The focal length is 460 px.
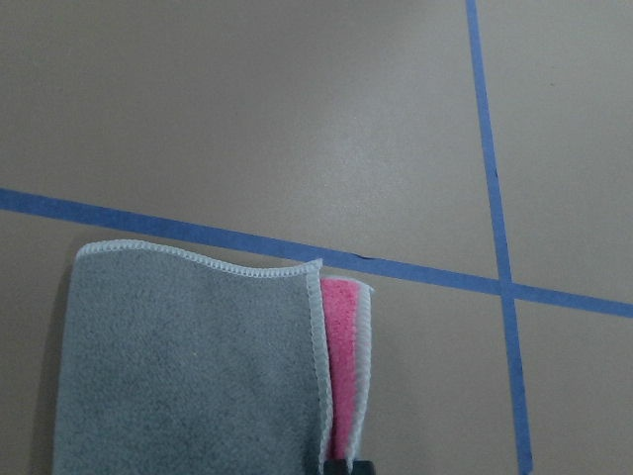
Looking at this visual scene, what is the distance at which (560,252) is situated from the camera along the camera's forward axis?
30.8 centimetres

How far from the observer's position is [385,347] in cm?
24.0

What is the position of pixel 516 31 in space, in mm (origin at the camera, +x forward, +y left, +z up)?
(385, -168, 175)

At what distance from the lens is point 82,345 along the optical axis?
0.614ft

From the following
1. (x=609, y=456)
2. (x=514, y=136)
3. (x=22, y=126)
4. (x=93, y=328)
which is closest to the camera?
(x=93, y=328)

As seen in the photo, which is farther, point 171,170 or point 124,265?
point 171,170

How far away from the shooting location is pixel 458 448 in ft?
0.76

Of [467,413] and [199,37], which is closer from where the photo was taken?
[467,413]

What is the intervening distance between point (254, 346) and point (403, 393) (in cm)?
8.2

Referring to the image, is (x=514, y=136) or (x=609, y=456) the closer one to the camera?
(x=609, y=456)

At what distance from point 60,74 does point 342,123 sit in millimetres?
157

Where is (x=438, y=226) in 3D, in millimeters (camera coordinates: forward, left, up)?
(282, -75, 8)

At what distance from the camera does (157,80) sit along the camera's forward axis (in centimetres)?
25.4

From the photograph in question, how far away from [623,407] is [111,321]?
0.29m

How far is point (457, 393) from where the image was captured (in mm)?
242

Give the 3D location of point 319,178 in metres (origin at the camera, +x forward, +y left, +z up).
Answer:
(0.267, -0.002, 0.035)

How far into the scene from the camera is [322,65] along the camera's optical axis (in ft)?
0.98

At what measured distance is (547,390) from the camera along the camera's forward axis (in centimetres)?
26.1

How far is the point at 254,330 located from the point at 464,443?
0.12m

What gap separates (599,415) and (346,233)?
182 millimetres

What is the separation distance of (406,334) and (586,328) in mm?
129

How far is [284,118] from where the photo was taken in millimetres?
274

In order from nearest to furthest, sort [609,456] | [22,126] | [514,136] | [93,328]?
[93,328], [22,126], [609,456], [514,136]
